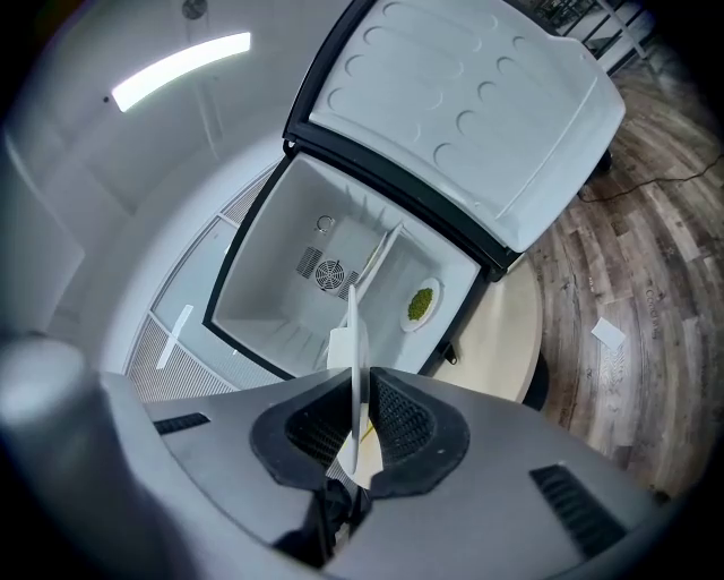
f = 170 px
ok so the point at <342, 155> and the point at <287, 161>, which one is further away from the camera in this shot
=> the point at <287, 161>
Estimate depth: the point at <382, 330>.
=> 50.6 centimeters
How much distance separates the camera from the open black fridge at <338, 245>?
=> 48.3 centimeters
